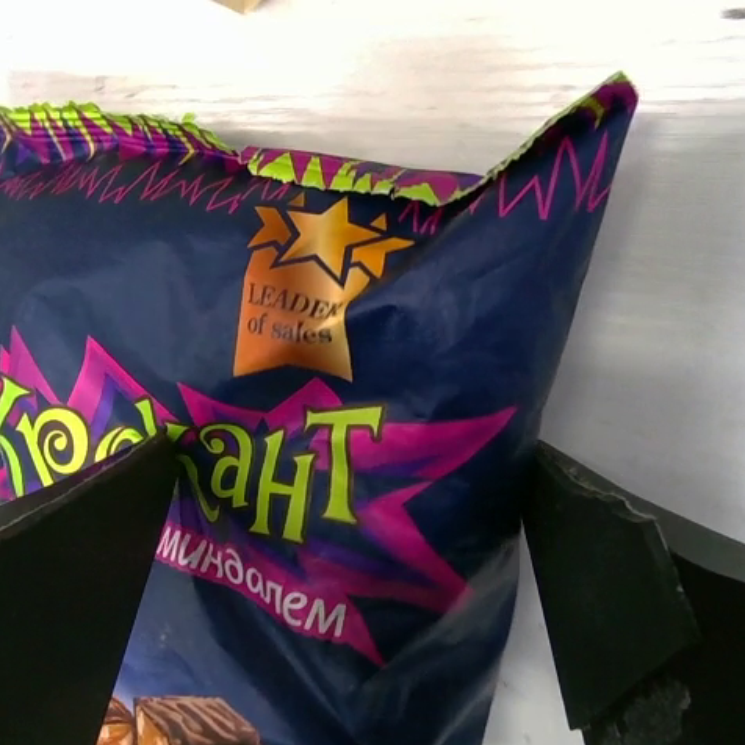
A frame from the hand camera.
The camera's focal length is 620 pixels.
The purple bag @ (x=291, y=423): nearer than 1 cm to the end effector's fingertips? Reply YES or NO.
NO.
